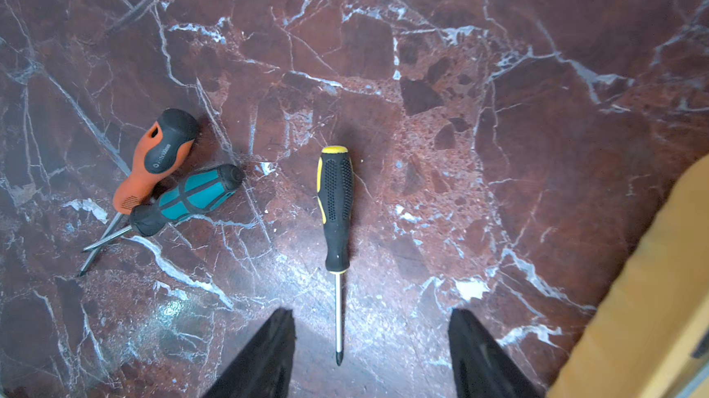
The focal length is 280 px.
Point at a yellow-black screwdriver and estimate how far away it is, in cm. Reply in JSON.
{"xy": [336, 209], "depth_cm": 18.5}
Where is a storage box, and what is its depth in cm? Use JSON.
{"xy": [667, 276], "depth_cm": 13.3}
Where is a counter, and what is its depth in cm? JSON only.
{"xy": [454, 43], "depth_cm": 18.6}
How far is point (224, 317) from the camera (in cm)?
23.4
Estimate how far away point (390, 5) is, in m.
0.193
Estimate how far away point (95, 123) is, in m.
0.252
